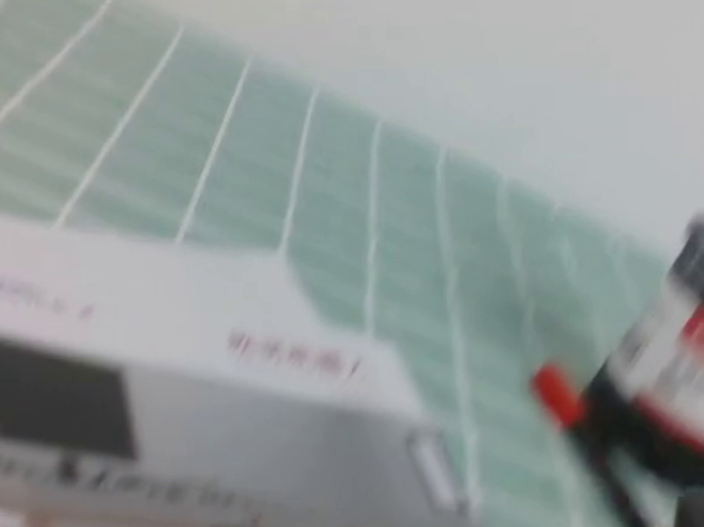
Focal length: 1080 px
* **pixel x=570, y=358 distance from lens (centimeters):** 63.2
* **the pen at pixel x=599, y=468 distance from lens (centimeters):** 52.9
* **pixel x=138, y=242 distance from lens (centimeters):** 53.2
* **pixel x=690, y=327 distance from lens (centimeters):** 53.2
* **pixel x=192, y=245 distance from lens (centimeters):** 55.2
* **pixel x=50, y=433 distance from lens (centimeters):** 37.9
